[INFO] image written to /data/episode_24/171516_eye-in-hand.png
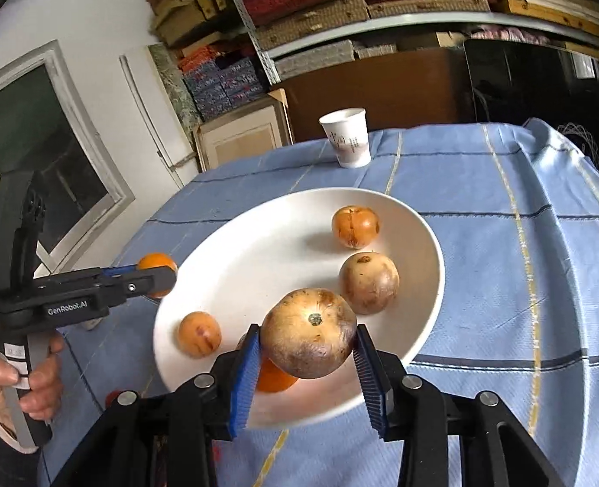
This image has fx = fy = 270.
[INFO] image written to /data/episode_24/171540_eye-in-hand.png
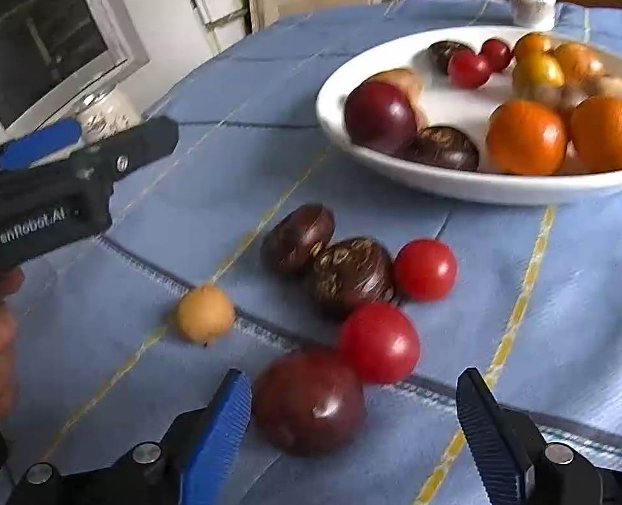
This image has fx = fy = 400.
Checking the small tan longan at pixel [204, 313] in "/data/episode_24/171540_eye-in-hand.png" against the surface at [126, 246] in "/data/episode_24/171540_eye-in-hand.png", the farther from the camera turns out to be the surface at [126, 246] in "/data/episode_24/171540_eye-in-hand.png".
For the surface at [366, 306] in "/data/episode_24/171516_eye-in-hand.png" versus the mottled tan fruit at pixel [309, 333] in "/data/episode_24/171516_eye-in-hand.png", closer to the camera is the mottled tan fruit at pixel [309, 333] in "/data/episode_24/171516_eye-in-hand.png".
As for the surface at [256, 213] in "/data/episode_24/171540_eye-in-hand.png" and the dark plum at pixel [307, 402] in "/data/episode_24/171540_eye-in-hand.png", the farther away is the surface at [256, 213] in "/data/episode_24/171540_eye-in-hand.png".
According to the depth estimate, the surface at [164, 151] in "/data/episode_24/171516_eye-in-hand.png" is 138.8 cm from the camera.
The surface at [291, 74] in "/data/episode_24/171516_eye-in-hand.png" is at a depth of 115.2 cm.
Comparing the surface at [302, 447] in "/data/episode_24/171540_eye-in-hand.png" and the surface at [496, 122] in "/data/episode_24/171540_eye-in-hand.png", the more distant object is the surface at [496, 122] in "/data/episode_24/171540_eye-in-hand.png".
